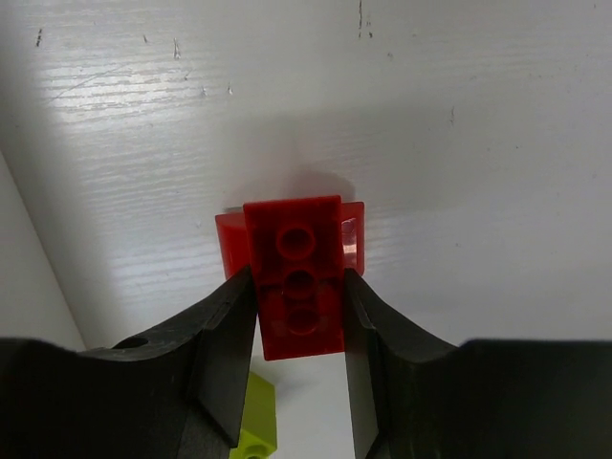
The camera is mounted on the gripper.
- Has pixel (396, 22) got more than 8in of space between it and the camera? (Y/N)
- N
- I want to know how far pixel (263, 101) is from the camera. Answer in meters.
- 0.147m
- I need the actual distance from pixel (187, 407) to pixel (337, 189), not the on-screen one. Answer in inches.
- 4.5in
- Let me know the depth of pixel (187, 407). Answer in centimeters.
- 6.8cm
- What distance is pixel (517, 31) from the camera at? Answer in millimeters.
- 149mm
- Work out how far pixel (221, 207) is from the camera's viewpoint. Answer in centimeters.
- 16.1cm
